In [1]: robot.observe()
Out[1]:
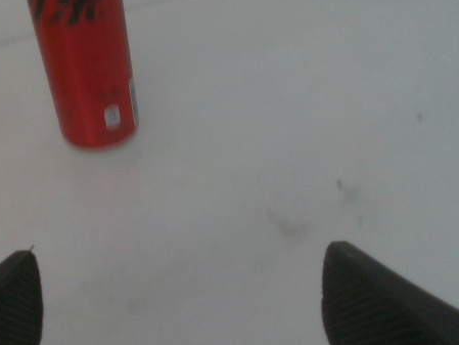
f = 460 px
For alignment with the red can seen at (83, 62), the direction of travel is left.
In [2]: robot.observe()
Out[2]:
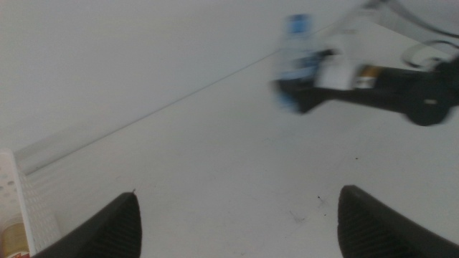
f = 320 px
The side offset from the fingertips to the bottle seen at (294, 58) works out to 9.5 centimeters right.
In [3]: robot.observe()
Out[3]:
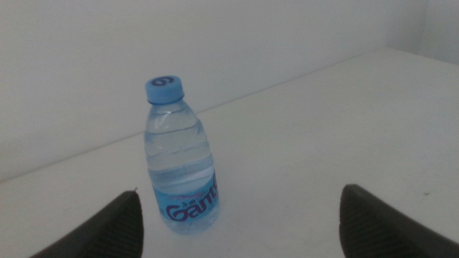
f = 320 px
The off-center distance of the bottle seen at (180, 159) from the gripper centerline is 4.9 centimeters left.
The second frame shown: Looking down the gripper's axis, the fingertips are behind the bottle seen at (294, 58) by 38.8 centimeters.
